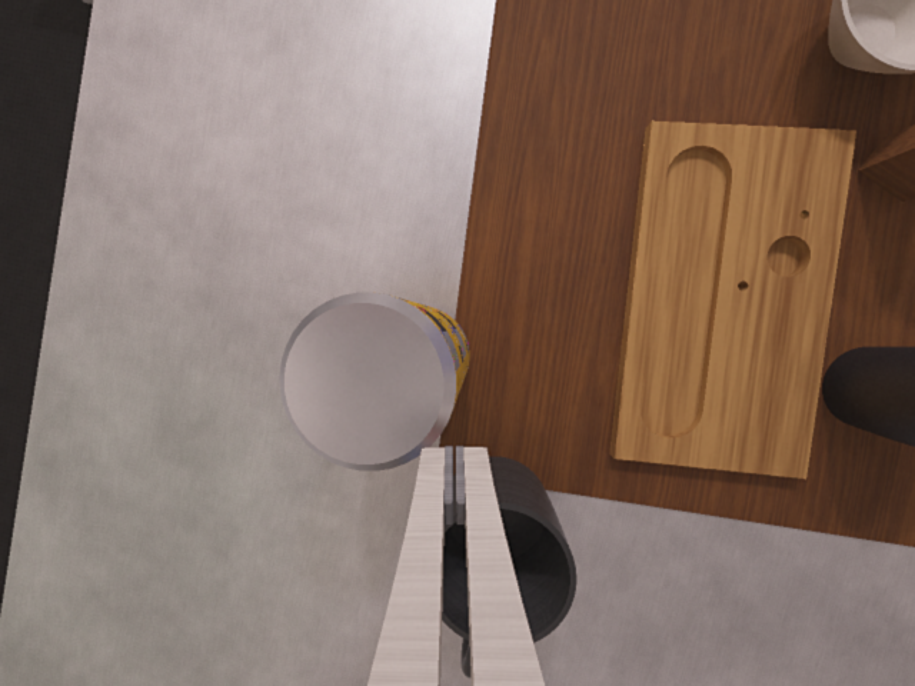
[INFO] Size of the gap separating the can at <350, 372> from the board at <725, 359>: 9.7 cm
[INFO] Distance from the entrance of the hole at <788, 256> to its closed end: 0.9 cm
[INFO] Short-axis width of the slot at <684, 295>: 3.8 cm
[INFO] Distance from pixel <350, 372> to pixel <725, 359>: 22.5 cm
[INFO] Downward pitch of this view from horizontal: 85°
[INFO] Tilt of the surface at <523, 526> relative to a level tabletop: 0°
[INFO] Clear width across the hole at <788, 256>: 2.5 cm
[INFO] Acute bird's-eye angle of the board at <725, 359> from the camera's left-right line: 85°
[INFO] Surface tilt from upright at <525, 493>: 1°
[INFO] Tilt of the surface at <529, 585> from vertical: 1°
